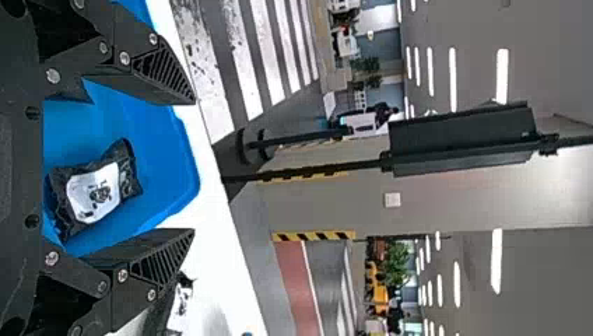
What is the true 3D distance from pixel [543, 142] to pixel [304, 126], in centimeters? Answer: around 348.4 centimeters
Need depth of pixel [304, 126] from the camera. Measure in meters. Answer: around 4.736 meters
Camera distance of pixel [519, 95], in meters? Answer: around 3.437 meters
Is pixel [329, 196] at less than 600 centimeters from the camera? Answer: yep
